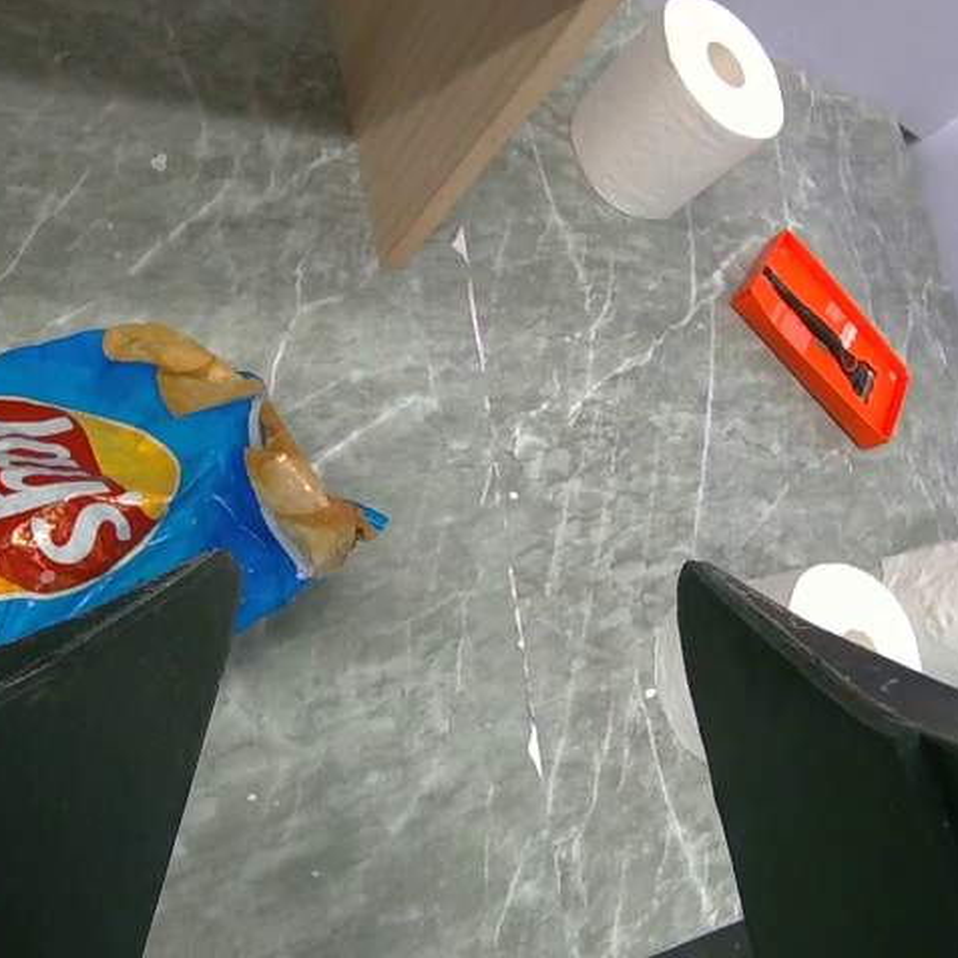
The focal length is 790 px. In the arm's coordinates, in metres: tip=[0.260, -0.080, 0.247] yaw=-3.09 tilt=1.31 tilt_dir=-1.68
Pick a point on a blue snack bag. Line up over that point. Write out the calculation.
Blue snack bag: at (35, 481)
Spot straight below the gripper: (198, 695)
Offset right in the image ≈ -0.077 m
Offset up in the image ≈ 0.056 m
Image right, in the arm's axes = (cos(yaw), sin(yaw)) = (cos(-3.09), sin(-3.09)) = (-0.999, -0.052)
Image up, in the arm's axes = (-sin(yaw), cos(yaw)) = (0.052, -0.999)
Move = offset right · image right + offset up · image up = -0.077 · (-0.999, -0.052) + 0.056 · (0.052, -0.999) = (0.080, -0.052) m
New position = tip + move = (0.260, -0.080) + (0.080, -0.052) = (0.340, -0.132) m
Length of the move = √(0.080² + (-0.052)²) = 0.095 m
Lined up already (within 0.02 m)? 0.095 ≥ 0.02, so no
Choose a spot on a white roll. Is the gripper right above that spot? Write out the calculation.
White roll: at (685, 103)
Spot straight below the gripper: (198, 695)
Offset right in the image ≈ 0.223 m
Offset up in the image ≈ 0.368 m
Image right, in the arm's axes = (cos(yaw), sin(yaw)) = (cos(-3.09), sin(-3.09)) = (-0.999, -0.052)
Image up, in the arm's axes = (-sin(yaw), cos(yaw)) = (0.052, -0.999)
Move = offset right · image right + offset up · image up = 0.223 · (-0.999, -0.052) + 0.368 · (0.052, -0.999) = (-0.204, -0.379) m
New position = tip + move = (0.260, -0.080) + (-0.204, -0.379) = (0.056, -0.459) m
Length of the move = √((-0.204)² + (-0.379)²) = 0.430 m
Lined up (within 0.02 m)? 0.430 ≥ 0.02, so no
